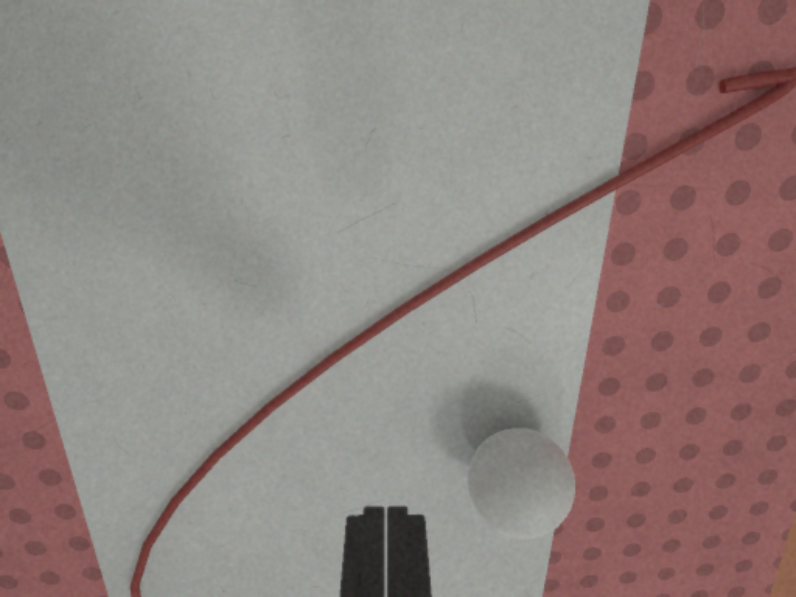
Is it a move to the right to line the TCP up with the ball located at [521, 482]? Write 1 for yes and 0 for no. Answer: 1
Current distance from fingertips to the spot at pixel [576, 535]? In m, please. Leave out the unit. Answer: 0.146
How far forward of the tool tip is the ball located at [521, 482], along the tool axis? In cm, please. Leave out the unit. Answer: 4.4
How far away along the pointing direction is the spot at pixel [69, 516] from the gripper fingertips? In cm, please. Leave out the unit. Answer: 7.4
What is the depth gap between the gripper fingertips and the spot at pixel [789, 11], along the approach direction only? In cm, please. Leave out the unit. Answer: 7.3
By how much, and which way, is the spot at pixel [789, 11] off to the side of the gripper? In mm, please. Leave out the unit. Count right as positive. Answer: 120
